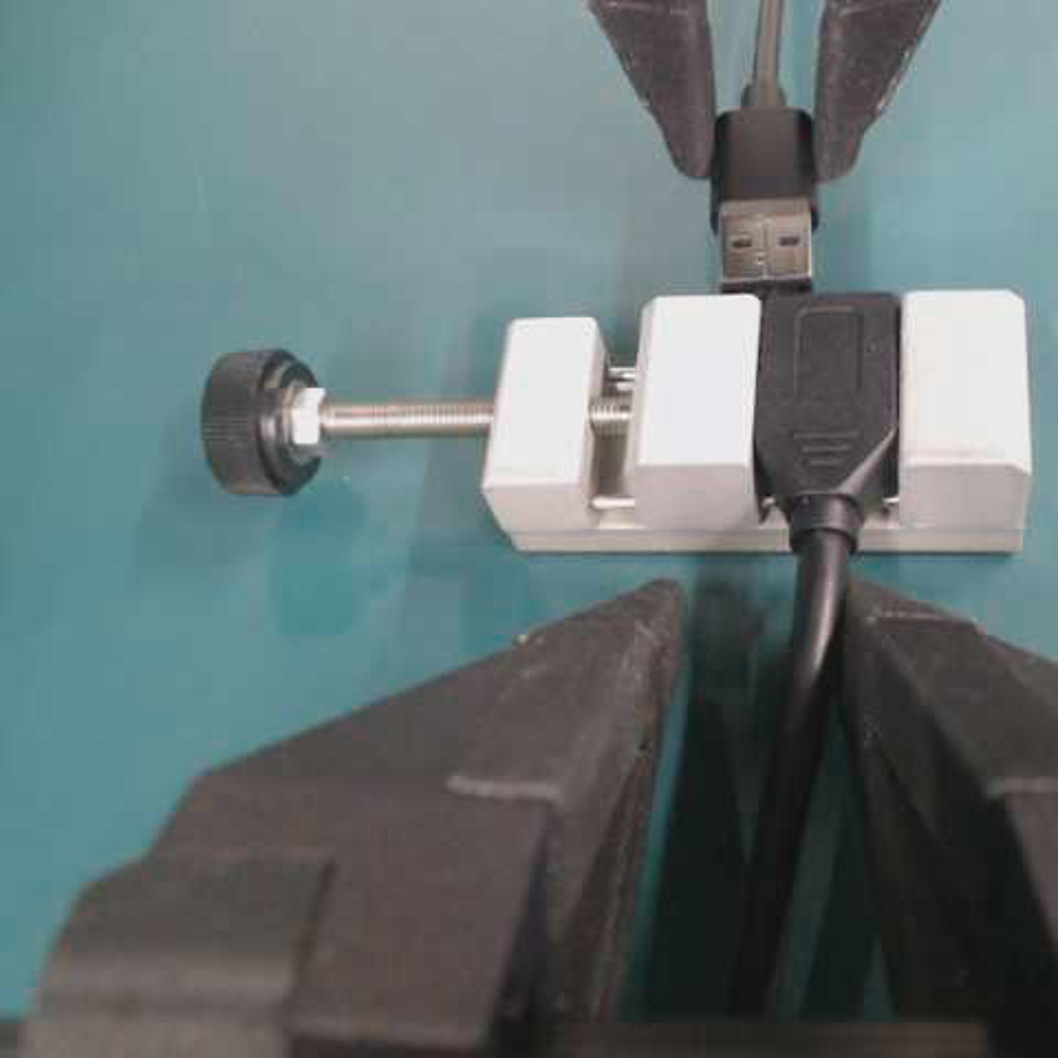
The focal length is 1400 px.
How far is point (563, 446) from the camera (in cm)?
17.5
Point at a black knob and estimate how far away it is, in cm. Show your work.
Position in the image: (252, 461)
Endpoints: (260, 351), (260, 494)
Apparent span = 494 − 351 = 143 px
Physical span ≈ 1.9 cm
Distance = focal length × physical span ÷ apparent span = 1400 × 1.9 ÷ 143 = 18.6 cm
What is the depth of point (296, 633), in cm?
19.1
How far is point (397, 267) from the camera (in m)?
0.22
